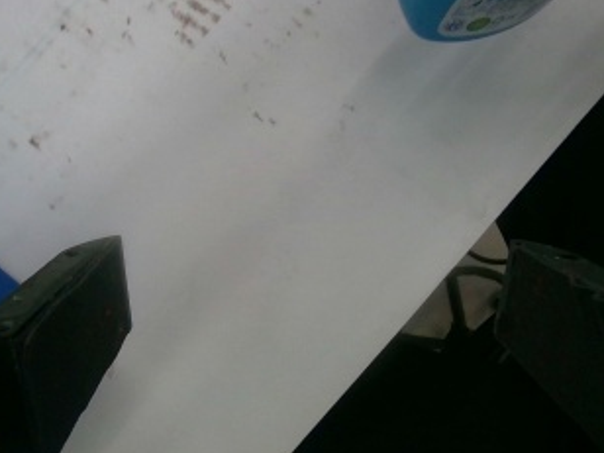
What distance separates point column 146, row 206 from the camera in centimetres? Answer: 27.5 centimetres.
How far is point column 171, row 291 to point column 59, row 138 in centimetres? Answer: 12.4 centimetres.
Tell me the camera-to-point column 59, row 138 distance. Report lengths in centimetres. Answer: 26.7 centimetres.
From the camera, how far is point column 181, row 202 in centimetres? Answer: 27.9 centimetres.
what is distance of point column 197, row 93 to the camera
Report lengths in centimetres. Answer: 28.1 centimetres.
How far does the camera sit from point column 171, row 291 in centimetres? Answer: 27.8 centimetres.
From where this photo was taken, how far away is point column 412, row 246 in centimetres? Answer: 31.6 centimetres.
